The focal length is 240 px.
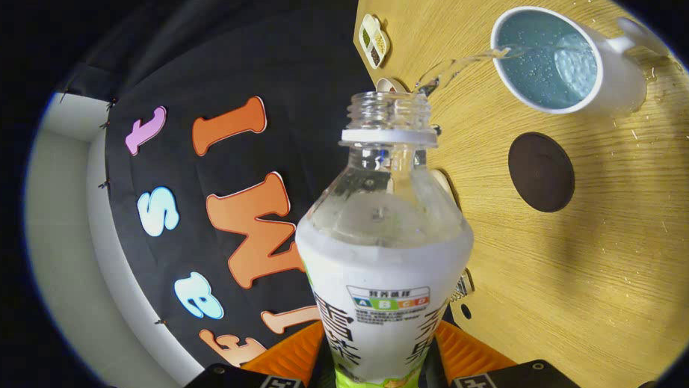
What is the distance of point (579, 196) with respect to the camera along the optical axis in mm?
167

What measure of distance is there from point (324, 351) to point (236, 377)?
0.051 meters

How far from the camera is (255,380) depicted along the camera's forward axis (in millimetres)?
60

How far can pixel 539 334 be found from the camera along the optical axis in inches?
9.66

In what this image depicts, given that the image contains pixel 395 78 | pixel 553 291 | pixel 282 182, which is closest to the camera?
pixel 553 291

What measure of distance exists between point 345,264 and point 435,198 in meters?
0.036

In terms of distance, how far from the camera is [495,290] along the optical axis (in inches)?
15.43

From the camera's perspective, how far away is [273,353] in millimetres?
88

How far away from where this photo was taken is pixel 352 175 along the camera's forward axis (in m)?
0.080

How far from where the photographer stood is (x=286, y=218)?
2.382ft

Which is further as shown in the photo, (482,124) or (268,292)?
(268,292)

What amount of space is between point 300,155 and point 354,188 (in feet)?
2.221

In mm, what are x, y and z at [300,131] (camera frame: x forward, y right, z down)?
(728, -138, -222)

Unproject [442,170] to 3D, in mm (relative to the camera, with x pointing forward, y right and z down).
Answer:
(488, 204, -62)

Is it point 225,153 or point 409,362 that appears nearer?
point 409,362

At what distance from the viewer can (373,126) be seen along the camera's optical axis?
0.074 m

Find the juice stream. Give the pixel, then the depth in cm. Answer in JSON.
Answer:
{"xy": [455, 66], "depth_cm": 30.0}

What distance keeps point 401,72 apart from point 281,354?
588 mm
